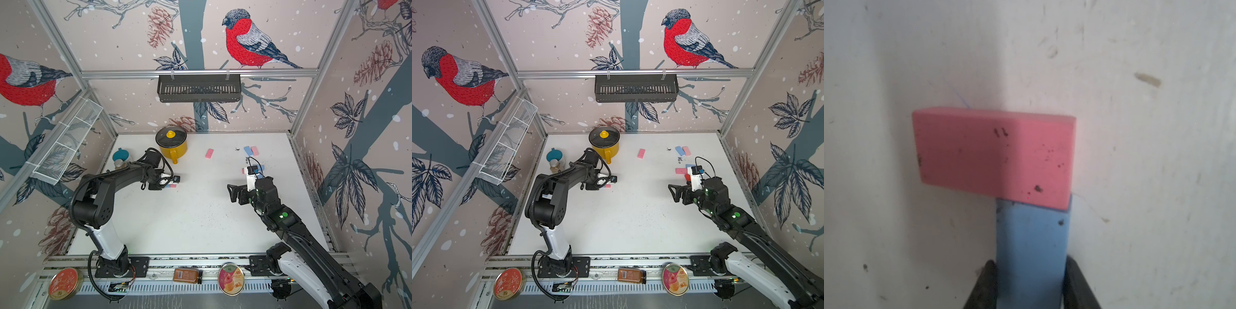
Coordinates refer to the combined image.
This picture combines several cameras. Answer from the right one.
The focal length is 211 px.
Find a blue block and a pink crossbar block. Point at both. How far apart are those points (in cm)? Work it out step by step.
Blue block: at (1031, 232), depth: about 7.9 cm
Pink crossbar block: at (994, 155), depth: about 7.3 cm
Gap across the image: about 3.0 cm
Depth gap = 7.9 - 7.3 = 0.6 cm
Straight-line distance = sqrt(gap across the image^2 + depth gap^2) = sqrt(3.0^2 + 0.6^2) = 3.1 cm
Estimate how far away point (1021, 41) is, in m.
0.07
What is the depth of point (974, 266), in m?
0.11
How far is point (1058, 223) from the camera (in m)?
0.07
